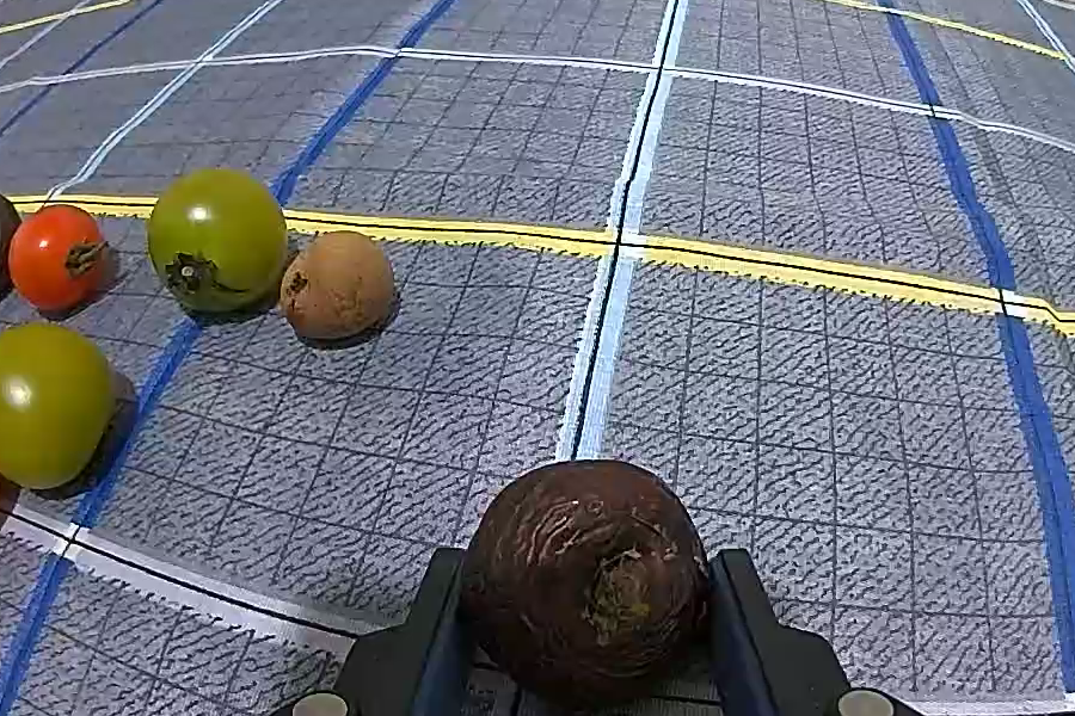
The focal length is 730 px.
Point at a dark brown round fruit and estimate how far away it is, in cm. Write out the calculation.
Location: (589, 582)
Edges: (496, 494), (680, 668)
Size in the image = √((680 - 496)² + (668 - 494)²) = 253 px
Real size ≈ 3.9 cm
Distance = focal length × real size / size in the image = 730 × 3.9 / 253 = 11.3 cm
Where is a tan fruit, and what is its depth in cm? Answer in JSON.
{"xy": [338, 286], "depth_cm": 15.3}
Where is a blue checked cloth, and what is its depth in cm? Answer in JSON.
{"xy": [834, 290], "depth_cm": 17.6}
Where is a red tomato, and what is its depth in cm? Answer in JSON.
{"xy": [57, 257], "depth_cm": 16.2}
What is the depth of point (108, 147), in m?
0.235
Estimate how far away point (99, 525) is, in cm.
13.3
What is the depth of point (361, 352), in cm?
16.5
